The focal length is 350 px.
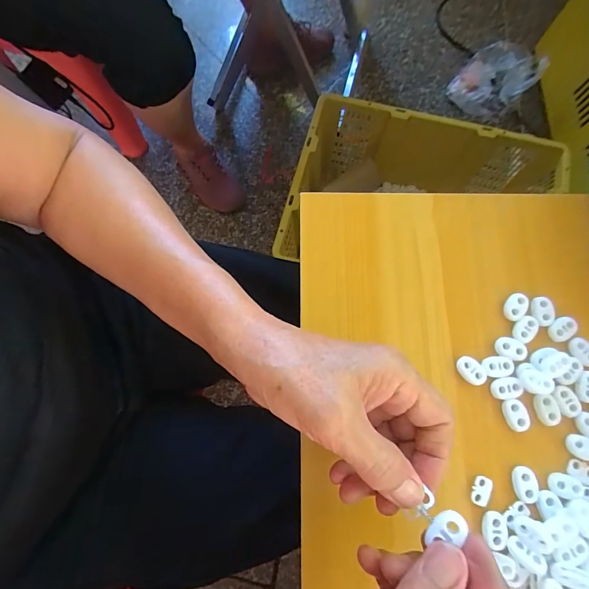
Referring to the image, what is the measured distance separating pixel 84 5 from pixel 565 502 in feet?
2.579

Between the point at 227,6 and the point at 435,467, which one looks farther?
the point at 227,6

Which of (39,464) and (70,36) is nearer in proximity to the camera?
(39,464)

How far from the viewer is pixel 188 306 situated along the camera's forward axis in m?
0.213

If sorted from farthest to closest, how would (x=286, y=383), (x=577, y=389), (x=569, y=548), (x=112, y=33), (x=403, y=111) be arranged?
(x=403, y=111)
(x=112, y=33)
(x=577, y=389)
(x=569, y=548)
(x=286, y=383)

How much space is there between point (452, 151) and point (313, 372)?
68.5cm

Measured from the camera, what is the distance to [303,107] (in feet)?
2.992

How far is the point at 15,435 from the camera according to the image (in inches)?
9.87

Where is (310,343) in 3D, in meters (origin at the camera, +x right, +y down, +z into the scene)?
(0.009, 0.027, 0.189)

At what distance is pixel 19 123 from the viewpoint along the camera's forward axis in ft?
0.728

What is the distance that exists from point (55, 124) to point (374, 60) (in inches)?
37.30

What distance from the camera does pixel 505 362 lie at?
10.00 inches

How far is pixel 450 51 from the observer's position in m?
0.955

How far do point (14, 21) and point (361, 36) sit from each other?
0.722m

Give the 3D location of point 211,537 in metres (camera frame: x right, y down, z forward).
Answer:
(-0.086, 0.251, 0.357)

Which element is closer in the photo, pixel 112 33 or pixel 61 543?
pixel 61 543

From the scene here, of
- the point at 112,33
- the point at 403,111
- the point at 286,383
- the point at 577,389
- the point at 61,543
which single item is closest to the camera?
the point at 286,383

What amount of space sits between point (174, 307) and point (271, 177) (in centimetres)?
71.7

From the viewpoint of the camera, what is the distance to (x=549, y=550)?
21.9cm

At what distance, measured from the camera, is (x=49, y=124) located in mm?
241

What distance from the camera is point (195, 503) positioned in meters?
0.360

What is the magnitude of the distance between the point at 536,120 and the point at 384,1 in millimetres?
553

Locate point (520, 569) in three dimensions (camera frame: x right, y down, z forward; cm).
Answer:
(14.6, 17.8, 22.4)
